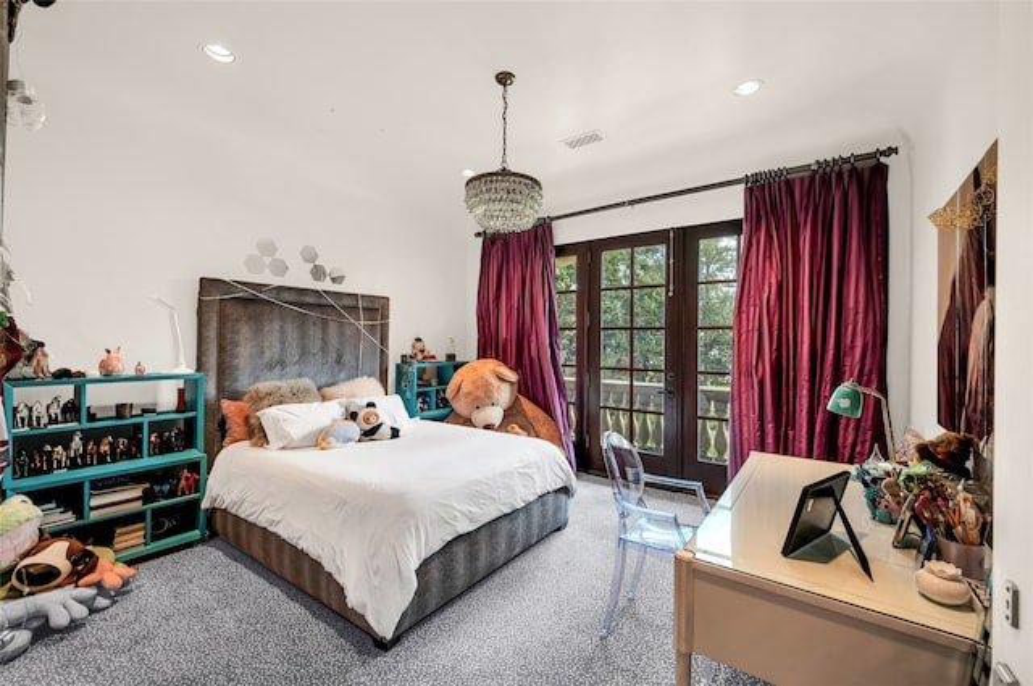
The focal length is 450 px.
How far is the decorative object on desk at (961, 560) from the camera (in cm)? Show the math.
Edges: (935, 553), (985, 563)
True size ≈ 12.3 cm
Size in pixels = √((985 − 935)² + (563 − 553)²) = 51 px
Distance from the camera = focal length × true size ÷ size in pixels = 450 × 12.3 ÷ 51 = 108.5 cm
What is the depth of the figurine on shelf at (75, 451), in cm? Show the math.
Edges: (76, 431), (75, 466)
True size ≈ 18.6 cm
Size in pixels = √((76 − 75)² + (466 − 431)²) = 35 px
Distance from the camera = focal length × true size ÷ size in pixels = 450 × 18.6 ÷ 35 = 239.1 cm
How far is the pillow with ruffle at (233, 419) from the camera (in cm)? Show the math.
Edges: (225, 398), (228, 446)
True size ≈ 31.0 cm
Size in pixels = √((228 − 225)² + (446 − 398)²) = 48 px
Distance from the camera = focal length × true size ÷ size in pixels = 450 × 31.0 ÷ 48 = 290.6 cm
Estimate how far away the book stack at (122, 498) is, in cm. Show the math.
Edges: (90, 498), (148, 486)
True size ≈ 32.5 cm
Size in pixels = √((148 − 90)² + (498 − 486)²) = 59 px
Distance from the camera = focal length × true size ÷ size in pixels = 450 × 32.5 ÷ 59 = 247.9 cm
